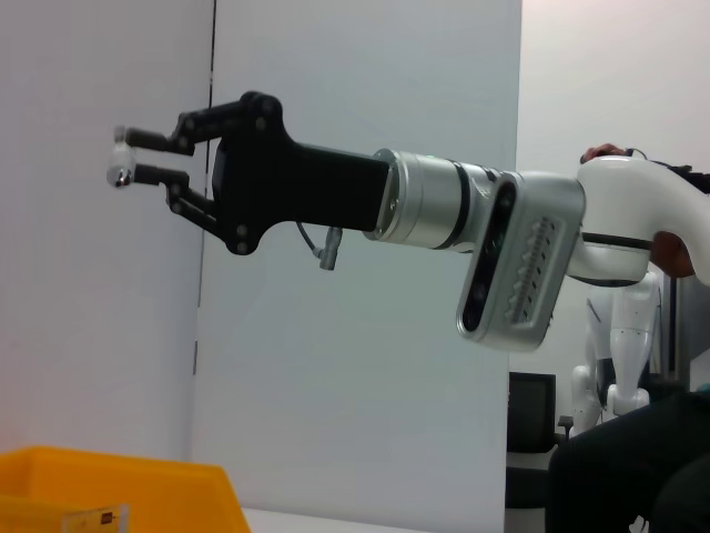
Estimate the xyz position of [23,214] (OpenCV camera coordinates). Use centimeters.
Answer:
(-27.7, -4.7, 58.3)

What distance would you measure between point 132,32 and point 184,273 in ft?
0.95

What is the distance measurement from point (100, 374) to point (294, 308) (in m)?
0.26

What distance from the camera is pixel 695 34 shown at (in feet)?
9.05

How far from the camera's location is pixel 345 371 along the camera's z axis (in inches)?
33.19

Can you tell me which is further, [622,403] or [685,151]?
[685,151]

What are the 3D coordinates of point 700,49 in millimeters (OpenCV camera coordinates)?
(1422, -889, 2748)

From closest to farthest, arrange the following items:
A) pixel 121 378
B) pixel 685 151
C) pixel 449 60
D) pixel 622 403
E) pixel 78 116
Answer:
1. pixel 78 116
2. pixel 121 378
3. pixel 449 60
4. pixel 622 403
5. pixel 685 151

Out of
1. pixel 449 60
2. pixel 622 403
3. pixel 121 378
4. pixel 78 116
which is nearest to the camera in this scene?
pixel 78 116

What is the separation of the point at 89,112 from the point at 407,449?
0.52 metres

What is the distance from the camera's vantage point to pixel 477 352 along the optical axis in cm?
80.8

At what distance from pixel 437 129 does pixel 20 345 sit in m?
0.52

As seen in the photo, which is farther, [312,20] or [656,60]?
[656,60]

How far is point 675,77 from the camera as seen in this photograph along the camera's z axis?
2755 mm

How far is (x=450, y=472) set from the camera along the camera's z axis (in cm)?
80.3

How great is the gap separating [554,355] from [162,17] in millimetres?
2293

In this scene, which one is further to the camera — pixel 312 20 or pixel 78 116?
pixel 312 20

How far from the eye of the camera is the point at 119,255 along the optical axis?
722 millimetres

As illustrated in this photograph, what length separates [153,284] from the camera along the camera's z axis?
790mm

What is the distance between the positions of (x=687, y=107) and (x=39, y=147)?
273.8cm

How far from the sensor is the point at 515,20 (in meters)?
0.82

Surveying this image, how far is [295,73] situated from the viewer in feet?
2.91

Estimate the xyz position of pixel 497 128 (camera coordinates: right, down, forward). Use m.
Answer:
(0.181, -0.171, 0.821)
